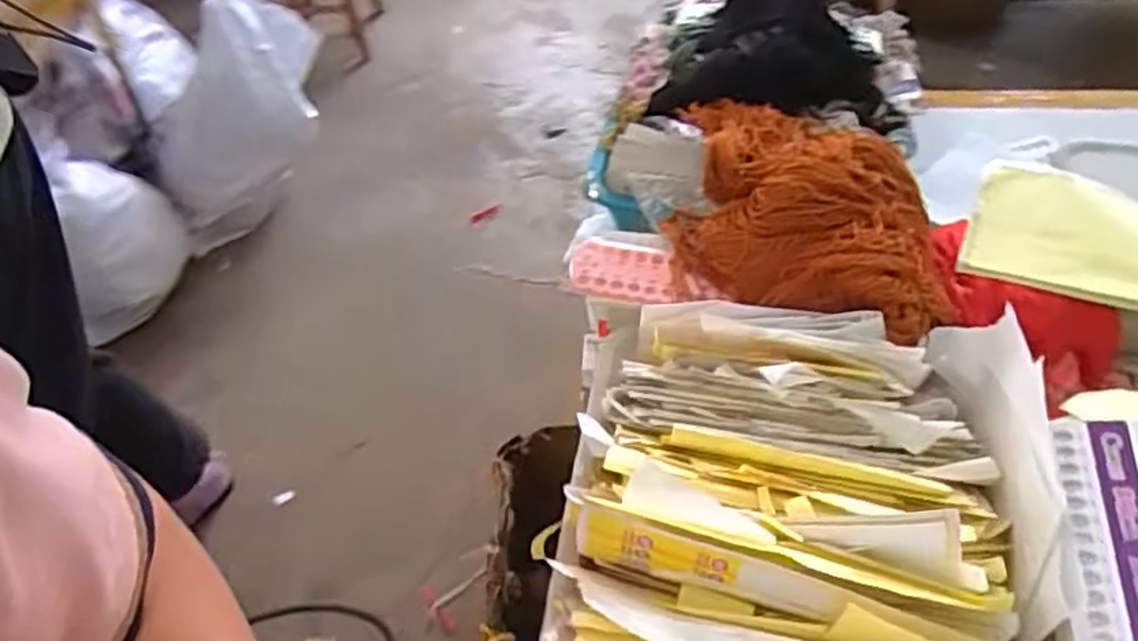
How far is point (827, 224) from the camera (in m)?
0.70
